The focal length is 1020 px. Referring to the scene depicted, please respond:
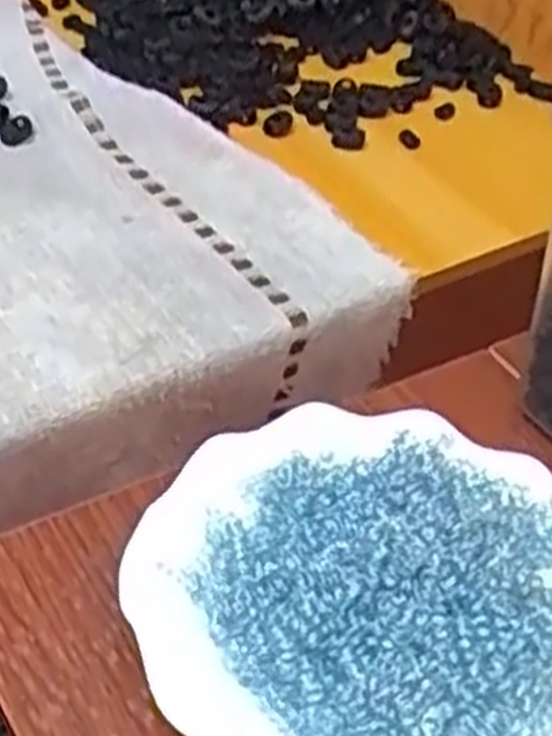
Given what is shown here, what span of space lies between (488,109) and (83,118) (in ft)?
0.935

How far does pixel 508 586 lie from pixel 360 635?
5.9 cm

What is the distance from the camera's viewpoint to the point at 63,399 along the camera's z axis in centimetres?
49.2

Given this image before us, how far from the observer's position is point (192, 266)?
22.73 inches

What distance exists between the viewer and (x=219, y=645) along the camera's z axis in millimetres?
351

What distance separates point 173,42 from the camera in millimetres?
741

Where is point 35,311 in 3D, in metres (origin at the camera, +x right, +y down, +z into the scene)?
(-0.126, -0.029, 0.532)

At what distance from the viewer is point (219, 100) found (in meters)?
0.702

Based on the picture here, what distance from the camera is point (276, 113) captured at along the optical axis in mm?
693

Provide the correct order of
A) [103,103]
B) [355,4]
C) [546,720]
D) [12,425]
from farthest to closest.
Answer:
[355,4] → [103,103] → [12,425] → [546,720]

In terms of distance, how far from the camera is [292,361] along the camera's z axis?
0.569 meters

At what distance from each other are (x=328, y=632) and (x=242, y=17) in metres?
0.544

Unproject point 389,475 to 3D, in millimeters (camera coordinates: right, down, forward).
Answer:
(42, 41, 388)

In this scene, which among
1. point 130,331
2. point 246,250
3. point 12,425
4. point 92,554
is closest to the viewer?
point 92,554

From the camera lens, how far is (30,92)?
668mm

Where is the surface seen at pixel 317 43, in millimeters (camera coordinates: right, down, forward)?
(28, -235, 775)

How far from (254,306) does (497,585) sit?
9.20 inches

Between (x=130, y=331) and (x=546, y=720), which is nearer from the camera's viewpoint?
(x=546, y=720)

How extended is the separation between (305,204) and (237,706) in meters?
0.353

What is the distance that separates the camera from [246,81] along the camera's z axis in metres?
0.724

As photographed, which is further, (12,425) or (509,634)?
(12,425)

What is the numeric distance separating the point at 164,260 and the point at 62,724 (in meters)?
0.295

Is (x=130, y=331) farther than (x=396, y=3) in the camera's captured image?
No
